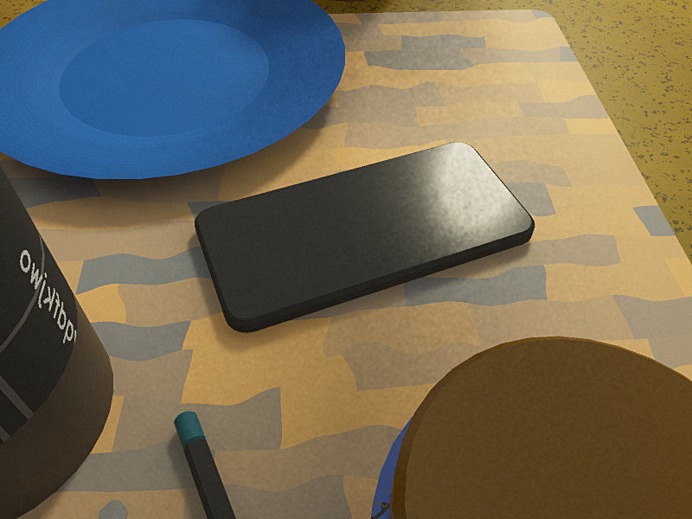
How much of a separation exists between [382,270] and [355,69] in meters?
0.160

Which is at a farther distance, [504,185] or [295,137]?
[295,137]

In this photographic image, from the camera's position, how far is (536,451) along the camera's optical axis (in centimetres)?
10.9

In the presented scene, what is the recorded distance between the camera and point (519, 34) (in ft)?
1.254

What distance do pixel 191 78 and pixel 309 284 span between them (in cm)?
16.7

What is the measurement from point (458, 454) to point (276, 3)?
1.124 ft

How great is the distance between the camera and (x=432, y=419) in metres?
0.112

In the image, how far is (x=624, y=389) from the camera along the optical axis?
0.383 feet

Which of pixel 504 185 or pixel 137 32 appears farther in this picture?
pixel 137 32

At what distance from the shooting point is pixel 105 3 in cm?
38.0

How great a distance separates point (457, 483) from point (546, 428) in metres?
0.021

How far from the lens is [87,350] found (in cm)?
19.7

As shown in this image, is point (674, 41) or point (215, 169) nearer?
point (215, 169)

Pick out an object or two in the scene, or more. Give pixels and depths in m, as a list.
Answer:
- plate (161, 82): 0.338 m

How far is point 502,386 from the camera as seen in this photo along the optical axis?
11.7 centimetres

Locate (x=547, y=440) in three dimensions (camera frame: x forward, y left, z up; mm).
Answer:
(110, -37, -33)

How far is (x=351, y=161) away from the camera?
302 mm

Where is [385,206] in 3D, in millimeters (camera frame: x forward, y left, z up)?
(270, -18, 24)
